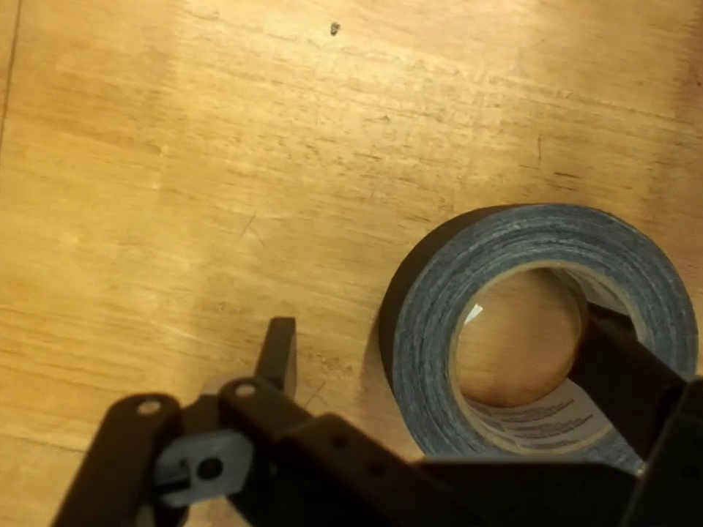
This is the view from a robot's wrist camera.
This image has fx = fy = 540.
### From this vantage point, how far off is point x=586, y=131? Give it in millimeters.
264 millimeters

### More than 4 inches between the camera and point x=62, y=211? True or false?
True

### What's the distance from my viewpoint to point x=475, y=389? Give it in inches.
10.7 inches

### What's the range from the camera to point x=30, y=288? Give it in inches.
10.1 inches

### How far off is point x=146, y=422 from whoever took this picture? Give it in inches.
4.0 inches

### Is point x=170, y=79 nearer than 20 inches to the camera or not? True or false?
True

